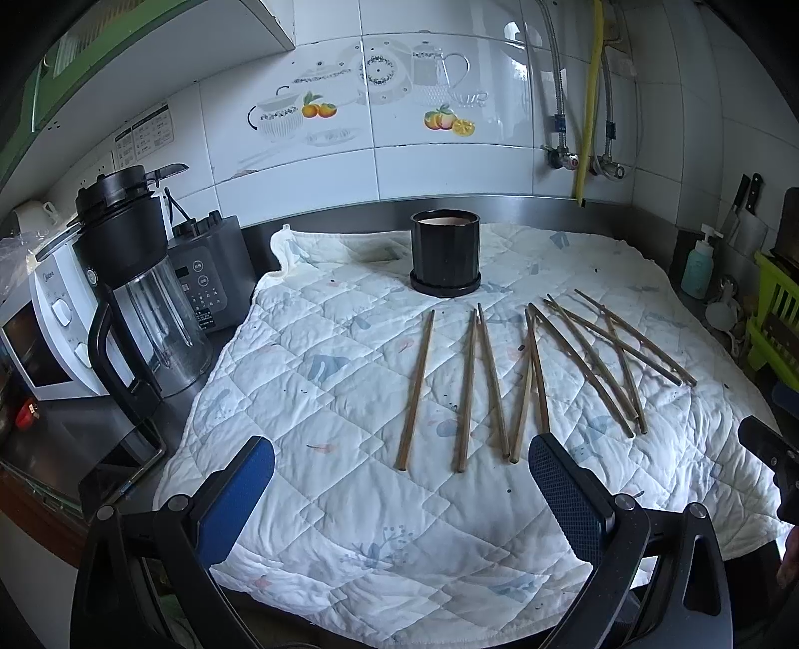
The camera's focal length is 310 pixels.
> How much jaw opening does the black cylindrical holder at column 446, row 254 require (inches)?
Around 4.0in
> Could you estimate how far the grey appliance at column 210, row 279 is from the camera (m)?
Around 0.390m
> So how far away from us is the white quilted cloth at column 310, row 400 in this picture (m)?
Around 0.302m
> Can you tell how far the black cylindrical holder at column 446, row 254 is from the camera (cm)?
Around 41.6cm
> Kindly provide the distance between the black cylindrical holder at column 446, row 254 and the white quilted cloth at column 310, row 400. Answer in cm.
Around 26.8cm
